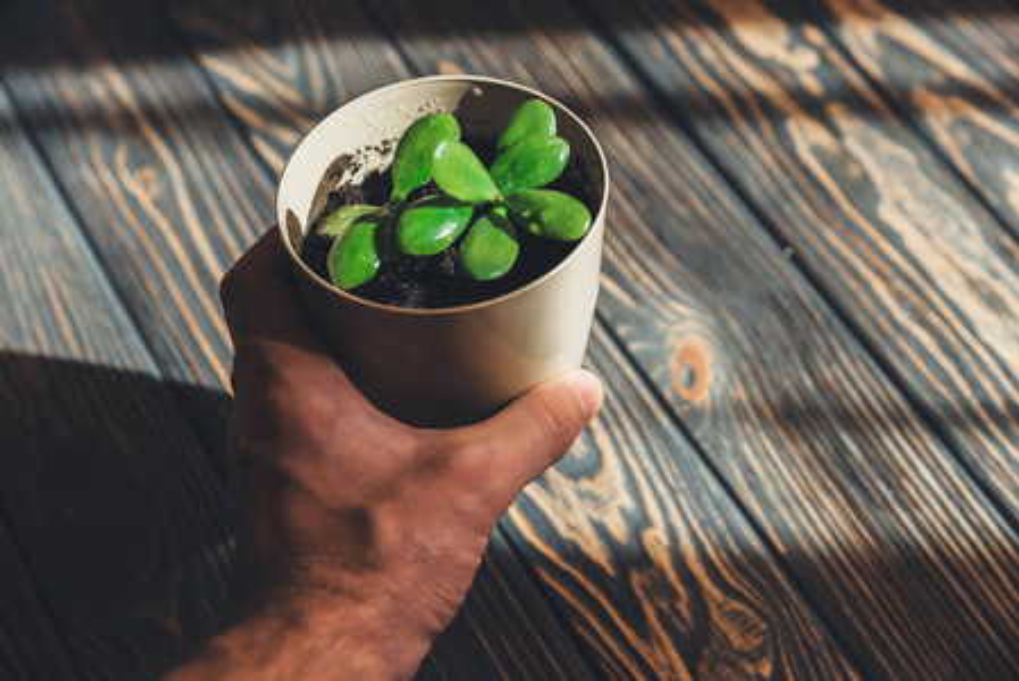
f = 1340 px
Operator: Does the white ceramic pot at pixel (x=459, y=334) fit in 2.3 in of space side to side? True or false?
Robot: false
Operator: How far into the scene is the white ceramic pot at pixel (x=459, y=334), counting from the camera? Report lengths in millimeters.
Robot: 399 mm
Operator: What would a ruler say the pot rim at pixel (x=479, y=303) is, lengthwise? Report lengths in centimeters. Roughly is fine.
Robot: 10 cm
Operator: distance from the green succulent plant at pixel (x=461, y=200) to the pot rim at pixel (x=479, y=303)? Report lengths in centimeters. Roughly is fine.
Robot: 3 cm
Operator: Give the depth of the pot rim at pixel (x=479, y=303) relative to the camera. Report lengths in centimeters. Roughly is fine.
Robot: 40 cm
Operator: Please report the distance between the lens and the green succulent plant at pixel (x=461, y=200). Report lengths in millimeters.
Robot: 408 mm
